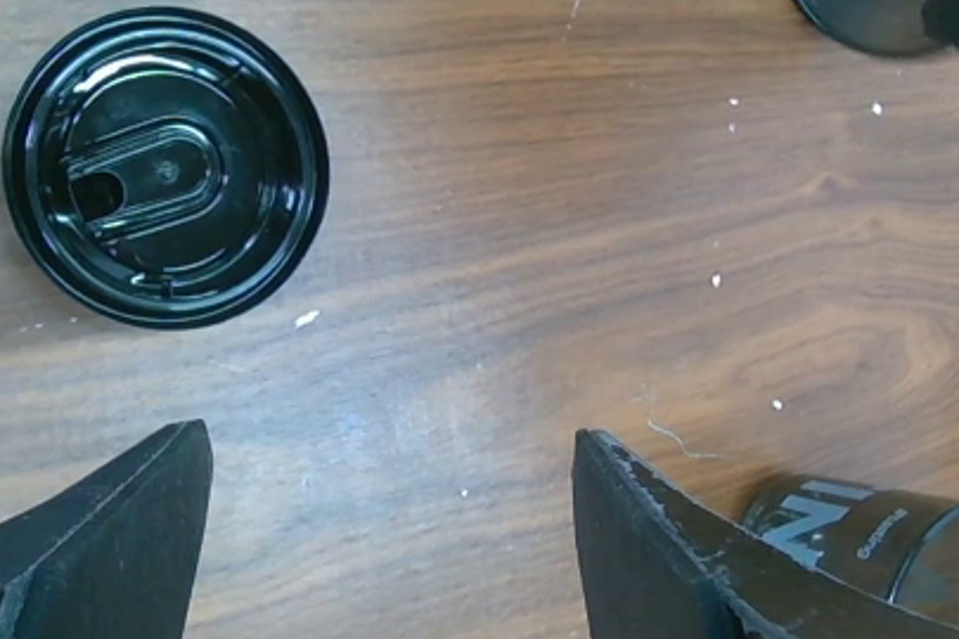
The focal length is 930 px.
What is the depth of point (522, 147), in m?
0.340
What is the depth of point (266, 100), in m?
0.272
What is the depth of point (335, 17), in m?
0.309
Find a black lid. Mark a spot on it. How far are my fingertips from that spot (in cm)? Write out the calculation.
Where the fingertips would meet: pixel (388, 446), depth ≈ 14.8 cm
Black lid: pixel (164, 145), depth ≈ 27.0 cm
Forward = object depth - fingertip depth = 27.0 - 14.8 = 12.2 cm
Right of the fingertips ≈ -7.2 cm
Down from the fingertips ≈ -6.8 cm
Total distance = √(forward² + right² + down²) = √(12.2² + (-7.2)² + (-6.8)²) = 15.7 cm
